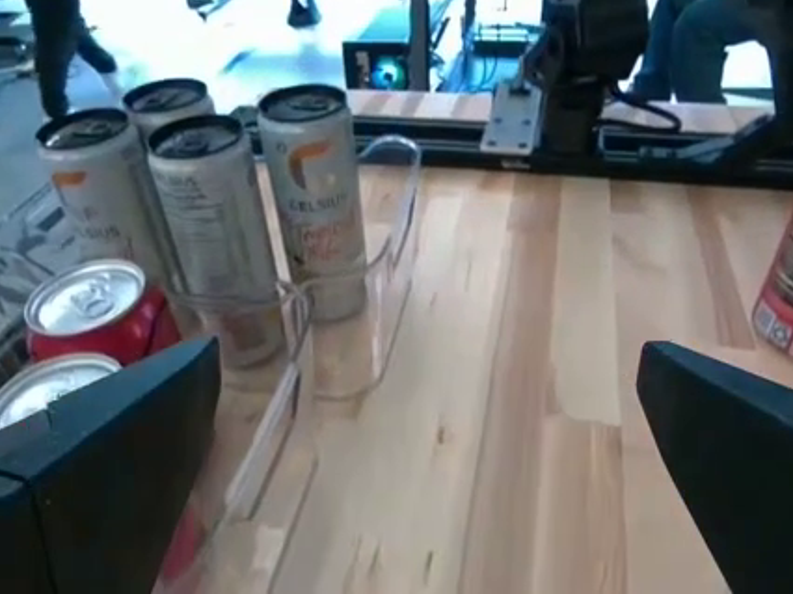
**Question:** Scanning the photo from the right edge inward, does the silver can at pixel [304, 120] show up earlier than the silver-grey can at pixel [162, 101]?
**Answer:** yes

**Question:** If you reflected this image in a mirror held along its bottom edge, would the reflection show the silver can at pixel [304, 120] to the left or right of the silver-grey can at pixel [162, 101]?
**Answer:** right

